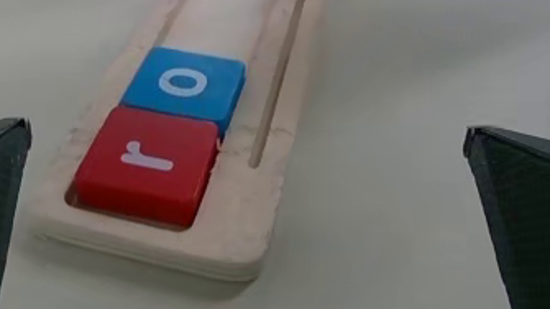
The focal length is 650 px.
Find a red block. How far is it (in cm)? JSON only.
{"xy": [146, 163], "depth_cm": 17.6}
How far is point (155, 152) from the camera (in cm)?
17.9
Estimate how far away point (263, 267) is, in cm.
16.8
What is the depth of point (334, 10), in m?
0.269
